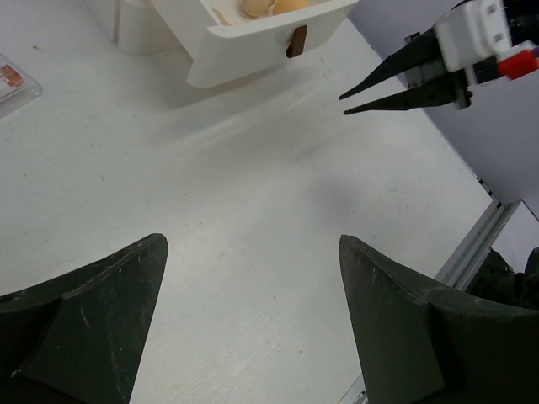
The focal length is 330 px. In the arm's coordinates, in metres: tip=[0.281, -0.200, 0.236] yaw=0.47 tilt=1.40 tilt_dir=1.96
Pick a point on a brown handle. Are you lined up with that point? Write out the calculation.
Brown handle: pixel (296, 46)
Where the gripper would land if lowered vertically: (166, 318)
Gap right in the picture ≈ 0.090 m
Gap up in the picture ≈ 0.304 m
Picture right, in the arm's axes = (cos(yaw), sin(yaw)) = (cos(0.47), sin(0.47)) = (0.892, 0.453)
Picture up, in the arm's axes = (-sin(yaw), cos(yaw)) = (-0.453, 0.892)
Move = gap right × picture right + gap up × picture up = 0.090 × (0.892, 0.453) + 0.304 × (-0.453, 0.892) = (-0.057, 0.312) m
Goal = tip + move = (0.281, -0.200) + (-0.057, 0.312) = (0.224, 0.112) m
Distance to move = √((-0.057)² + 0.312²) = 0.317 m
Lined up (within 0.02 m)? 0.317 ≥ 0.02, so no
